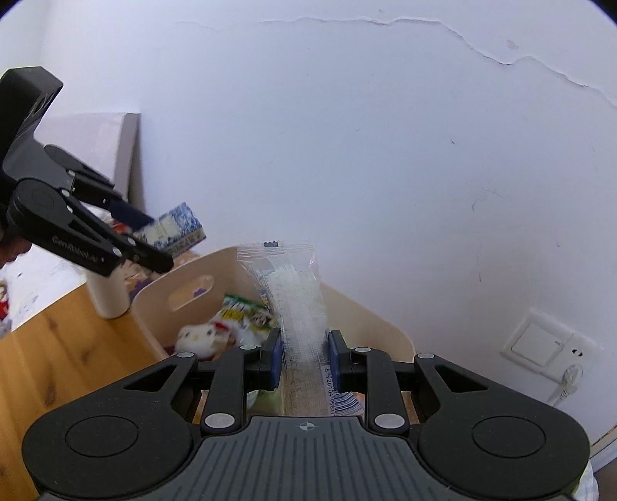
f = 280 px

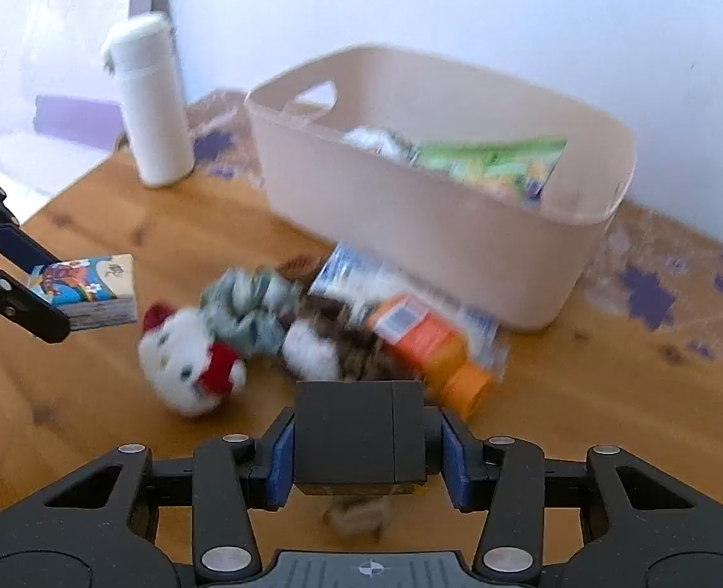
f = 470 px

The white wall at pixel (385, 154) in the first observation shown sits 323 mm from the camera.
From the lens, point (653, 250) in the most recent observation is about 401 mm away.
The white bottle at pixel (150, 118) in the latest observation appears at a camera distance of 384 mm.
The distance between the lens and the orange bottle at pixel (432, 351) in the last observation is 251 mm.
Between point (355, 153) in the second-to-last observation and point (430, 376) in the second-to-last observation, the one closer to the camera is point (430, 376) in the second-to-last observation.
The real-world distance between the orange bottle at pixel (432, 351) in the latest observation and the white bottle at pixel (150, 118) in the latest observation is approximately 327 mm.
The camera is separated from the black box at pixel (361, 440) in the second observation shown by 114 mm.
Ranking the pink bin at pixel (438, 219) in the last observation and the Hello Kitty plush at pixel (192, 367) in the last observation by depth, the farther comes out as the pink bin.
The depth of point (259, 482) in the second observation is 90 mm.
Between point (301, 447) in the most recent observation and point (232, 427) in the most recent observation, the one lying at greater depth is point (232, 427) in the most recent observation.
